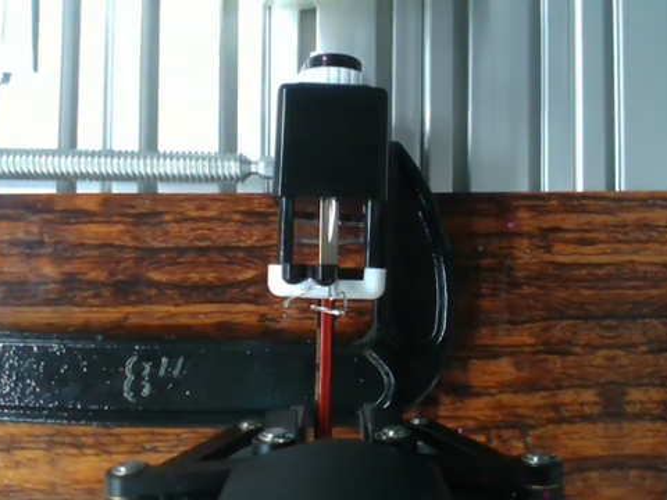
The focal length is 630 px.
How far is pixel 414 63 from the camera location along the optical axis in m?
0.326

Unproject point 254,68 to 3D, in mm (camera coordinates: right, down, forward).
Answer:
(-40, -94, 324)

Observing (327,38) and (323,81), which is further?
(327,38)

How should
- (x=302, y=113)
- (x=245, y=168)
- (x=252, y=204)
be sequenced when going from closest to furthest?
(x=302, y=113), (x=245, y=168), (x=252, y=204)

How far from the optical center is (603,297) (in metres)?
0.321

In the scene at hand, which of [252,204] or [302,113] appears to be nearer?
[302,113]

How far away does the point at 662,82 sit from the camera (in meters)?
0.328

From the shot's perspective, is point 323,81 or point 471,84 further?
point 471,84

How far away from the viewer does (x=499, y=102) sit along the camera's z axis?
0.326m

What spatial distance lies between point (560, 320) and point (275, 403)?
0.492ft

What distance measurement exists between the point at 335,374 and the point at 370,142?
0.395 ft

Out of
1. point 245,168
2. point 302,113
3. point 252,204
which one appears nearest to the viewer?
point 302,113

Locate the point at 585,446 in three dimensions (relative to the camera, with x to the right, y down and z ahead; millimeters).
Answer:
(128, 100, 318)

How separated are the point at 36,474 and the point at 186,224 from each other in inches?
5.57

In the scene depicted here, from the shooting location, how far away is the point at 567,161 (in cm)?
32.6

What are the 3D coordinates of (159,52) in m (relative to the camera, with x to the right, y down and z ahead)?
(-0.089, -0.101, 0.323)

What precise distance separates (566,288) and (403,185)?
10.2 centimetres

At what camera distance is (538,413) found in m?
0.318

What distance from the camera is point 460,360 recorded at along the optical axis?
1.045 ft

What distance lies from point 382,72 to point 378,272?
0.136m

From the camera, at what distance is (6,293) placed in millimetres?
315

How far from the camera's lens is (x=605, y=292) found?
12.63 inches

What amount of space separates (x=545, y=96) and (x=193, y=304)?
211 millimetres
